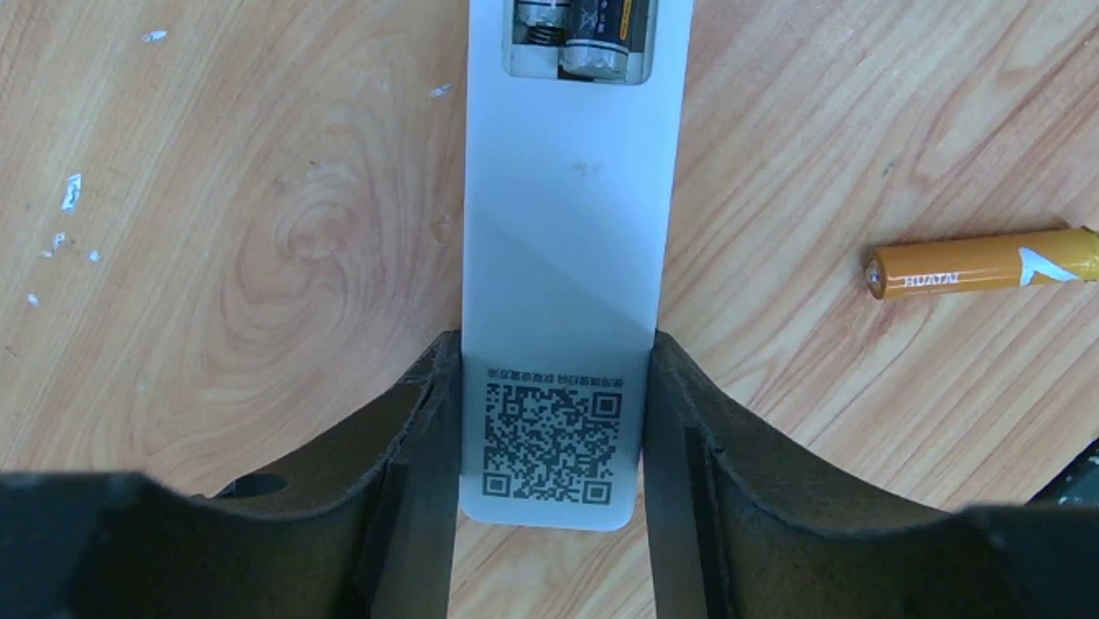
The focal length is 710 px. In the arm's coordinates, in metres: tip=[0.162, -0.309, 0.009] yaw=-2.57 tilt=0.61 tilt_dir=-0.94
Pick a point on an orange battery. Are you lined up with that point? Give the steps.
Orange battery: pixel (1055, 255)
Where the gripper would land, going straight down: (555, 344)
Error right in the picture: about 0.095 m
Error up in the picture: about 0.024 m
Picture right, in the arm's axes = (cos(yaw), sin(yaw)) = (cos(-2.57), sin(-2.57)) = (-0.841, -0.541)
Picture up, in the arm's axes = (-sin(yaw), cos(yaw)) = (0.541, -0.841)
Move = error right * picture right + error up * picture up = 0.095 * (-0.841, -0.541) + 0.024 * (0.541, -0.841) = (-0.067, -0.072) m
Target = tip + move = (0.162, -0.309) + (-0.067, -0.072) = (0.095, -0.381) m
Distance to move = sqrt((-0.067)^2 + (-0.072)^2) = 0.098 m
Lined up (within 0.02 m)? 0.098 >= 0.02, so no
